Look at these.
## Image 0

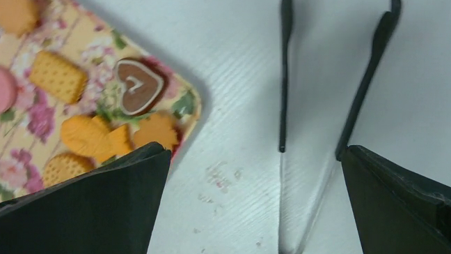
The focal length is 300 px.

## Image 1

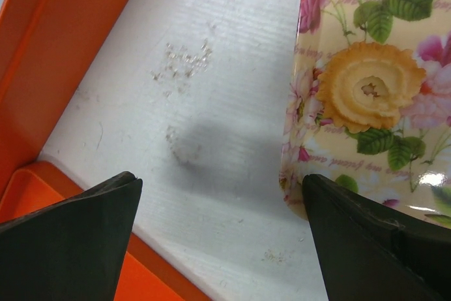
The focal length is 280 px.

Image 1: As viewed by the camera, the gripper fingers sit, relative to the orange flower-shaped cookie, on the left.
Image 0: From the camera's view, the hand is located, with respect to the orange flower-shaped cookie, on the right.
